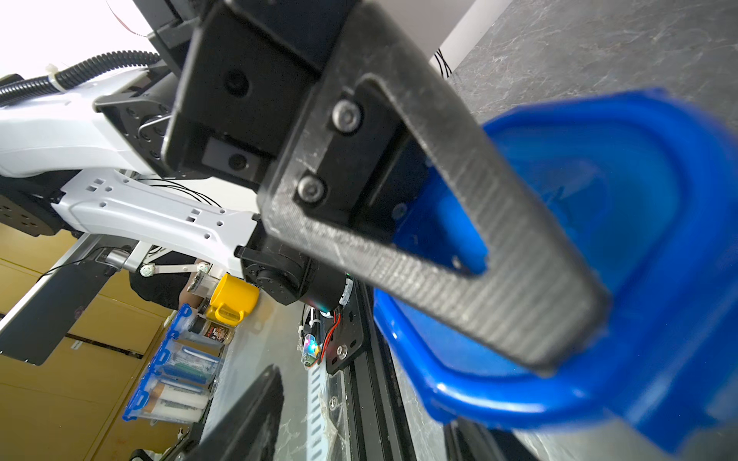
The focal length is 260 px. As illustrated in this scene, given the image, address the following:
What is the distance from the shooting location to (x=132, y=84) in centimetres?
16.2

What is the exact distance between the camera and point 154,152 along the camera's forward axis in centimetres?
17.2

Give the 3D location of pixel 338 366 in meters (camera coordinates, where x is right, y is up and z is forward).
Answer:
(-0.026, -0.149, 0.300)

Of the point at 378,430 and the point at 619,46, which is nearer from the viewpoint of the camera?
the point at 378,430

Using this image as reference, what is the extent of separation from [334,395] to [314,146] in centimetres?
29.5

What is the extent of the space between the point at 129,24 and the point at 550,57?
649 mm

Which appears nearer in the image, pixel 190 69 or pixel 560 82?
pixel 190 69

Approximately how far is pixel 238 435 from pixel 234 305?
2.181 feet

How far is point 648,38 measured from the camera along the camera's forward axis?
0.719ft

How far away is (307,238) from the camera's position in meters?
0.069

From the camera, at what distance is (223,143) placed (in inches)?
3.09

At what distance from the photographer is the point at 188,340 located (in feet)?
2.200

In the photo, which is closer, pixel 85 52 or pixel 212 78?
pixel 212 78

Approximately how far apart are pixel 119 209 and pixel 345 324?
27.1 centimetres

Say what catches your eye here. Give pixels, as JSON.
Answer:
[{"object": "lid", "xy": [646, 200]}]

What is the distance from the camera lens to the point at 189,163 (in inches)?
3.10

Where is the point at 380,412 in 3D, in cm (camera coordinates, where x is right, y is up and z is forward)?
(0.5, -4.6, 6.9)

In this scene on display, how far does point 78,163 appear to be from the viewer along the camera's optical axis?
21.0cm
